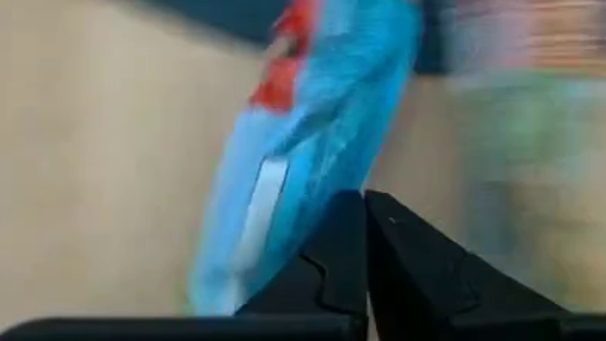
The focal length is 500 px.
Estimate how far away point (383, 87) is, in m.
0.111
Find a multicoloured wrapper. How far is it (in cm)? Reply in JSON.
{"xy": [303, 145], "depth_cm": 10.2}
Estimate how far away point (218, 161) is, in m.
0.125
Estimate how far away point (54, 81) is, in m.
0.129
